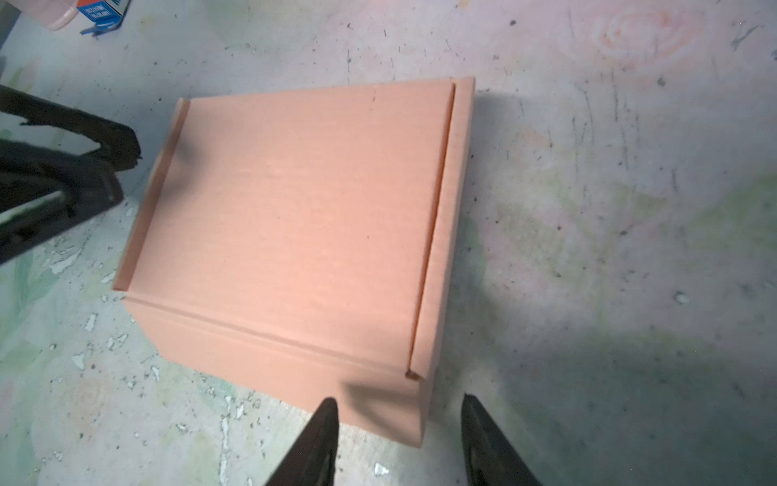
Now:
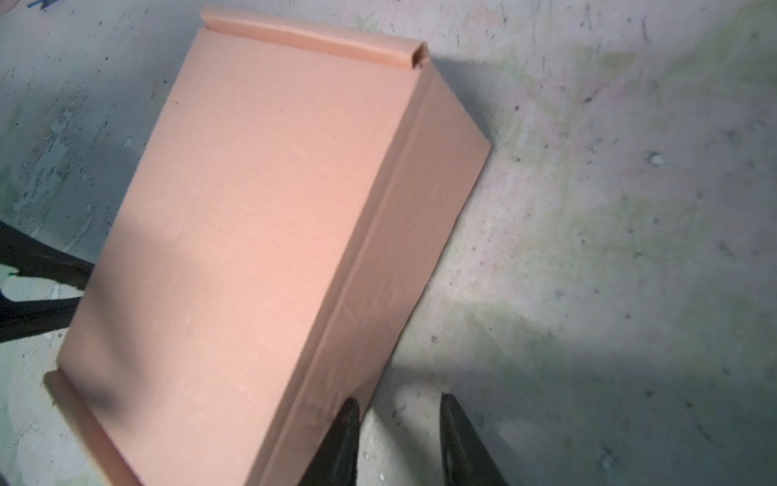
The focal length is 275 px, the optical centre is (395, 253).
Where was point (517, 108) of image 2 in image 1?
[559, 228]
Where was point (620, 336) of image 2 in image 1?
[644, 454]
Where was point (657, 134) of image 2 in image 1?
[682, 275]
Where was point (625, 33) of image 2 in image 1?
[657, 178]
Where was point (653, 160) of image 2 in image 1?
[679, 299]
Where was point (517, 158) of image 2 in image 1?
[558, 274]
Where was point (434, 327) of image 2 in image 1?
hidden
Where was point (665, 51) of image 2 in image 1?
[691, 202]
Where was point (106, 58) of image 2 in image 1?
[160, 99]
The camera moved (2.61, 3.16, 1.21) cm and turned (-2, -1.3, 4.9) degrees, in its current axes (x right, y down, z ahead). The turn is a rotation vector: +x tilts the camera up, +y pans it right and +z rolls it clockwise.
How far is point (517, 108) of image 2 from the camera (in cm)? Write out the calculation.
In image 1: (559, 228)
Lens distortion: small, but non-square pixels can throw off triangulation
Depth by eye ≈ 10.6 cm
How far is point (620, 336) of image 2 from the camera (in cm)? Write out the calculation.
In image 1: (644, 454)
Lens distortion: small, but non-square pixels can throw off triangulation
Depth by eye ≈ 8.6 cm
